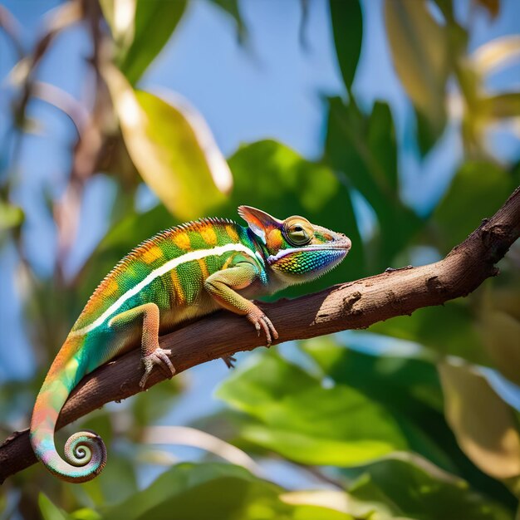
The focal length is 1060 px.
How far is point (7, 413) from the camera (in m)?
0.944
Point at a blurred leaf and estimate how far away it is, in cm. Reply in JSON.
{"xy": [215, 498], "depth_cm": 63.5}
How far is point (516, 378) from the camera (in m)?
0.687
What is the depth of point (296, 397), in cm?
73.2
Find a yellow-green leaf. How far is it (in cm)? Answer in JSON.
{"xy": [170, 148], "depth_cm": 71.8}
